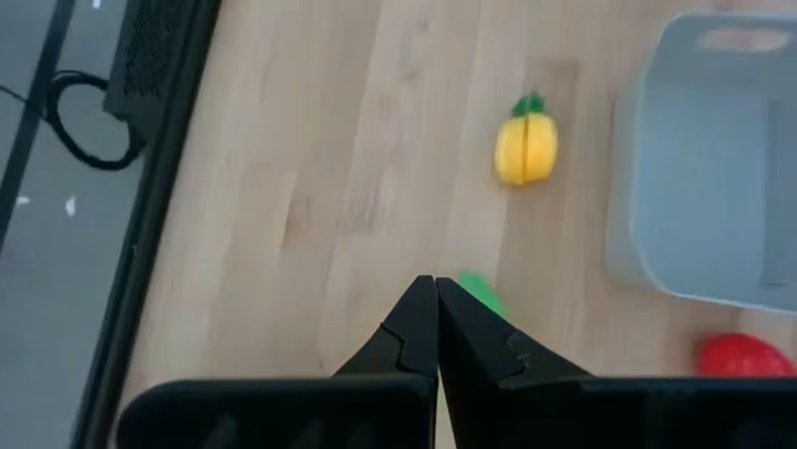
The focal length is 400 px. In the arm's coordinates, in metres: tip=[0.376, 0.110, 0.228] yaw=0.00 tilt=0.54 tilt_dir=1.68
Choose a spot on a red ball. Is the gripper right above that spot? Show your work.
Red ball: at (735, 356)
Where the gripper would land: (434, 304)
Offset right in the picture ≈ 0.212 m
Offset up in the picture ≈ -0.037 m
Picture right, in the arm's axes = (cos(yaw), sin(yaw)) = (cos(0.00), sin(0.00)) = (1.000, 0.000)
Picture up, in the arm's axes = (-sin(yaw), cos(yaw)) = (0.000, 1.000)
Move = offset right × picture right + offset up × picture up = 0.212 × (1.000, 0.000) + (-0.037) × (0.000, 1.000) = (0.212, -0.037) m
New position = tip + move = (0.376, 0.110) + (0.212, -0.037) = (0.588, 0.073) m
Length of the move = √(0.212² + (-0.037)²) = 0.215 m
Lined up (within 0.02 m)? 0.215 ≥ 0.02, so no
